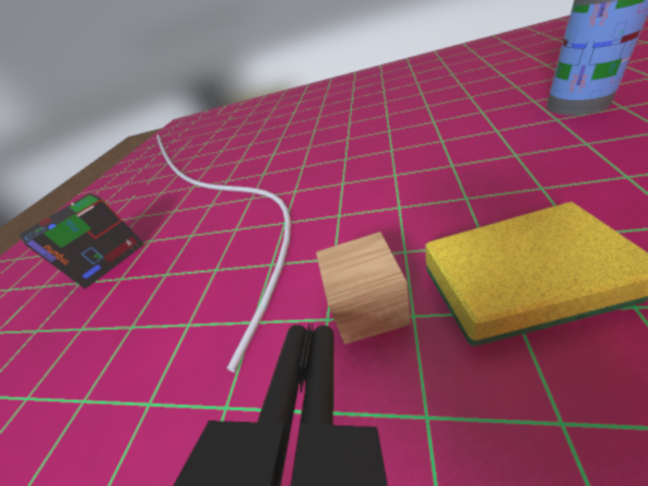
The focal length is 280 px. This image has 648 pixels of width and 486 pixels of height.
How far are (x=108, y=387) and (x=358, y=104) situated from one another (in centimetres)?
47.9

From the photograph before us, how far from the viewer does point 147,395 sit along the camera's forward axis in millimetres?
182

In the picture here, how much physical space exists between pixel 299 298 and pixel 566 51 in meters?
0.34

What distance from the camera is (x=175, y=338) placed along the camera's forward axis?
210 mm

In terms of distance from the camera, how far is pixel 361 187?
0.29 metres

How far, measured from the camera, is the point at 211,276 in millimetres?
250

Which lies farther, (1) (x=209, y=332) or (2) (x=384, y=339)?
(1) (x=209, y=332)

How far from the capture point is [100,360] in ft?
0.70

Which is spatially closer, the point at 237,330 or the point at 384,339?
the point at 384,339

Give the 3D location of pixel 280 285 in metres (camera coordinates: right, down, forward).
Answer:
(-0.034, 0.033, 0.222)

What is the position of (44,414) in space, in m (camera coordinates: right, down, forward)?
(-0.189, 0.116, 0.191)

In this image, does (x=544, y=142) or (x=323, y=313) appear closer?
(x=323, y=313)

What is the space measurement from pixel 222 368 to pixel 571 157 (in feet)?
1.06

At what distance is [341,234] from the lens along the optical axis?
24.6 centimetres

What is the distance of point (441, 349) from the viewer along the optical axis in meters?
0.16

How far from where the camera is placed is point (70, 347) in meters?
0.23

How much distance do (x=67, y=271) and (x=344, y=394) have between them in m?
0.29
